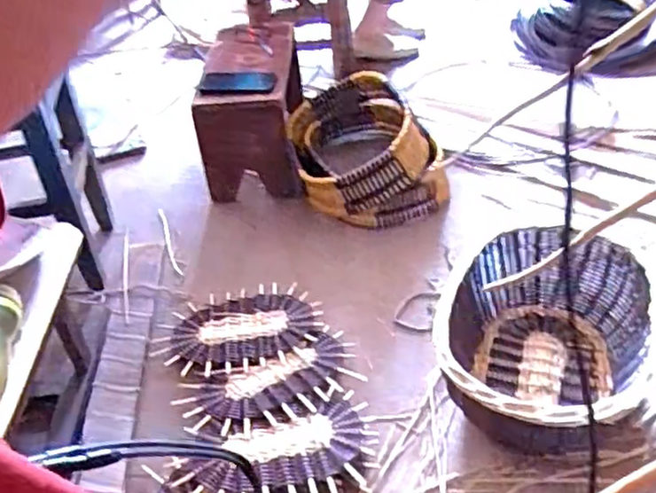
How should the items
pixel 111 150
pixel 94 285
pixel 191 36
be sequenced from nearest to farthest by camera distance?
pixel 94 285 → pixel 111 150 → pixel 191 36

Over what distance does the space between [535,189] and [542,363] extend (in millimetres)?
520

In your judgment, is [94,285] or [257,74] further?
[257,74]

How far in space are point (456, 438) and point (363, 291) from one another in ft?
1.169

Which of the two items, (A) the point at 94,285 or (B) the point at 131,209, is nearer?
(A) the point at 94,285

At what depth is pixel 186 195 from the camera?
62.47 inches

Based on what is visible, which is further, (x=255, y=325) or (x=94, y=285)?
(x=94, y=285)

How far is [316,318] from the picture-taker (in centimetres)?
120.6

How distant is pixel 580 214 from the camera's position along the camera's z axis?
140.2cm

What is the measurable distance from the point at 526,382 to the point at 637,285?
0.248 meters

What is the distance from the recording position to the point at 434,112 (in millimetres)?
1844

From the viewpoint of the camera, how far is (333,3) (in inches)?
76.29

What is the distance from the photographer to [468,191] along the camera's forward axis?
1516mm

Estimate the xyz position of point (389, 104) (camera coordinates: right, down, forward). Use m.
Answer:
(0.151, -0.349, 1.608)

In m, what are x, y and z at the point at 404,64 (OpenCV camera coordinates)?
(0.238, -0.566, 2.036)

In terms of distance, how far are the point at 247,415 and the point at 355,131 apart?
0.901m

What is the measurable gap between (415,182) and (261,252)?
14.41 inches

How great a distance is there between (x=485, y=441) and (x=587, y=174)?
30.25 inches

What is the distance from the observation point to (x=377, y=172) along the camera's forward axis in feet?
4.380

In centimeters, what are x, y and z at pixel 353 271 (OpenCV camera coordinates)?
(5.1, 5.1, 132.2)

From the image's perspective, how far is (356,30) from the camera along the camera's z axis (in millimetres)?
2027

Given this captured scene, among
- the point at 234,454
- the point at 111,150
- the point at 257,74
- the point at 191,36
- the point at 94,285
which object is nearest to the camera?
the point at 234,454

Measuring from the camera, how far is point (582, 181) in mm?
1516
